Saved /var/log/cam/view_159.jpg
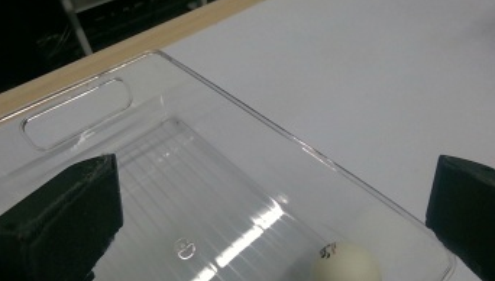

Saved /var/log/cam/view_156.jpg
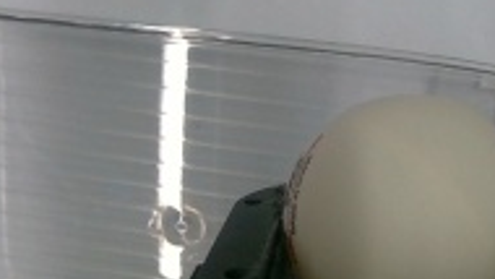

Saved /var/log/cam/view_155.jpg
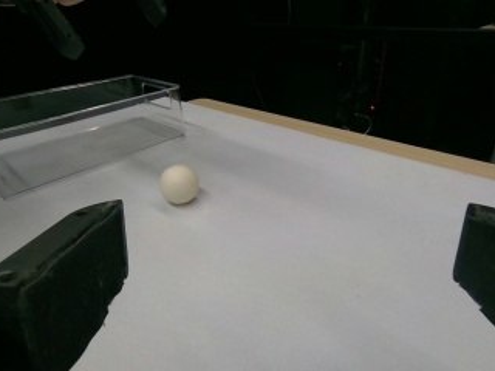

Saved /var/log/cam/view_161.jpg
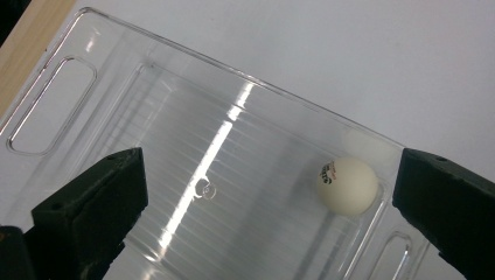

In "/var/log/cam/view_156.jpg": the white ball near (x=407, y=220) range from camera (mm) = 66
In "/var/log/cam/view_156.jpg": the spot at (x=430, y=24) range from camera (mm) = 214
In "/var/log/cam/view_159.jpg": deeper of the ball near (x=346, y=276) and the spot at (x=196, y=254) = spot at (x=196, y=254)
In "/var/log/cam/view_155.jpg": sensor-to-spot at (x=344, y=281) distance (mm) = 244
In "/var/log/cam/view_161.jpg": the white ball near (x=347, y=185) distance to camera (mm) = 160
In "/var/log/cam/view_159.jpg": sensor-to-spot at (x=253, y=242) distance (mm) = 230
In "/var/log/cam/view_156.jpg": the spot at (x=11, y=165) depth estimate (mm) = 266
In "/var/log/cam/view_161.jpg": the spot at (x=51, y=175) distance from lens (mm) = 254
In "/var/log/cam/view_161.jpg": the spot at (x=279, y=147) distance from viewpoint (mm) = 215
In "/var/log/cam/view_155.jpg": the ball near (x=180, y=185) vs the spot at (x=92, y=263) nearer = spot at (x=92, y=263)
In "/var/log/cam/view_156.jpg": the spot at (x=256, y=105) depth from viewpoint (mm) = 235
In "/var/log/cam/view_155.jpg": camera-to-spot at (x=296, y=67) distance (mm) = 1372
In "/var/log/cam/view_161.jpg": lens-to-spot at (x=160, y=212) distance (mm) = 224
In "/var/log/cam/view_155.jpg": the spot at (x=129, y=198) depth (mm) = 370
